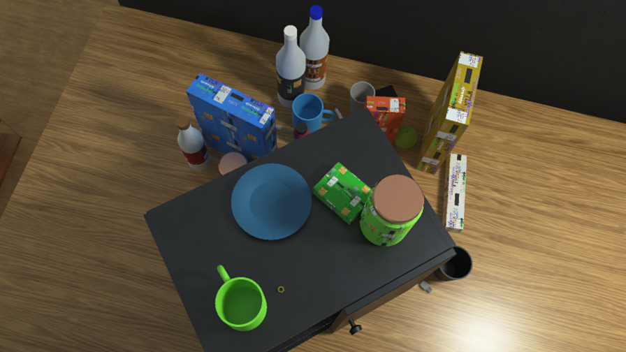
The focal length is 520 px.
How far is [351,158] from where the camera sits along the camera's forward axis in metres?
0.97

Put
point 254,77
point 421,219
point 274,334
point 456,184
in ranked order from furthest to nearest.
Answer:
point 254,77 > point 456,184 > point 421,219 > point 274,334

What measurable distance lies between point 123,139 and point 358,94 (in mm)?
658

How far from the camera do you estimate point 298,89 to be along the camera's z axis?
4.553 feet

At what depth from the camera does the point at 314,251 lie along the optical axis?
909mm

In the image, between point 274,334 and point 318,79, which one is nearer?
point 274,334

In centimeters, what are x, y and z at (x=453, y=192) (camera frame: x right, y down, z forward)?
(36.5, 4.3, 135.3)

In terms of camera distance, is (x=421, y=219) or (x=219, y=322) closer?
(x=219, y=322)

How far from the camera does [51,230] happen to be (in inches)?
52.06

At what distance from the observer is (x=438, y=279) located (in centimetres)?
130.9

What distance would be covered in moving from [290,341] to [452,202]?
0.57 meters

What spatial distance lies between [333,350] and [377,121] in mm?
572

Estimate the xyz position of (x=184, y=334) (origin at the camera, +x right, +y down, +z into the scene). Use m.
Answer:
(-0.307, 0.379, 1.242)

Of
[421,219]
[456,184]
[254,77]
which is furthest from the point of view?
[254,77]

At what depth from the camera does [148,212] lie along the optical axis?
924 mm

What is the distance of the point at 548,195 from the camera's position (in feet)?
4.60

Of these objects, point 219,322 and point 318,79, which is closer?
point 219,322

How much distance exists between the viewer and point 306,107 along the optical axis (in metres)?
1.46

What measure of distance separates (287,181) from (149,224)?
256 mm

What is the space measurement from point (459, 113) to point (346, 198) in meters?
0.39

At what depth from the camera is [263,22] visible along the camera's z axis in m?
1.58

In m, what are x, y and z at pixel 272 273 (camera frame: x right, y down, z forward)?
(-0.070, 0.168, 0.893)

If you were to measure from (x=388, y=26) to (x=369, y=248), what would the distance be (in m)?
0.77
